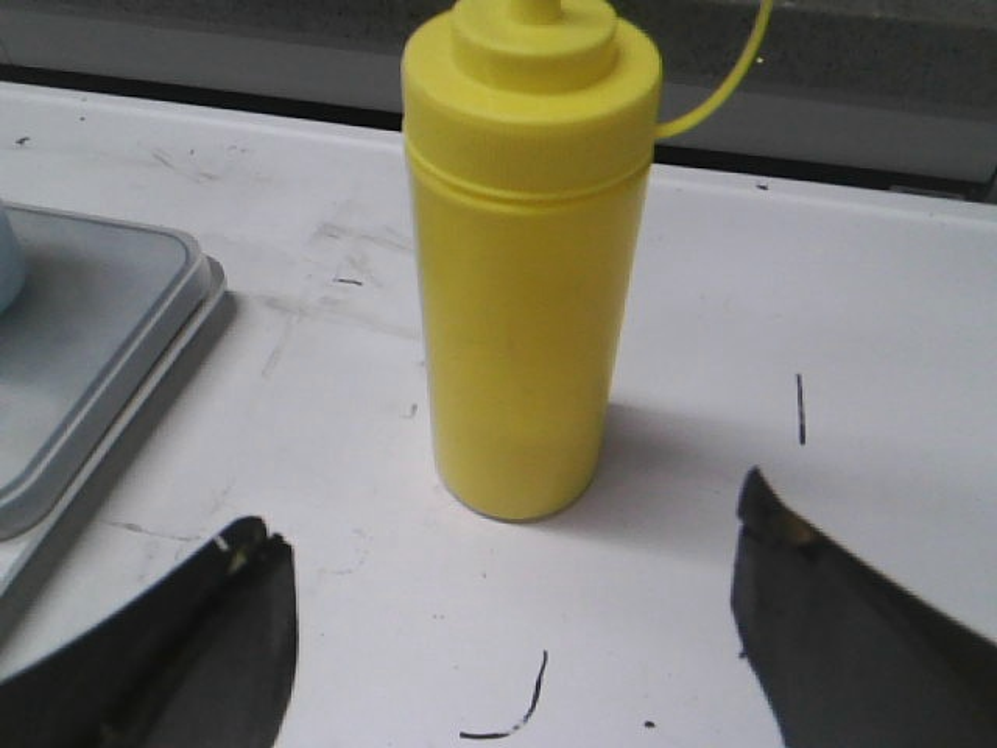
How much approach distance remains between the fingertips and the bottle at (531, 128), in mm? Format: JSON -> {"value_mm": 69}
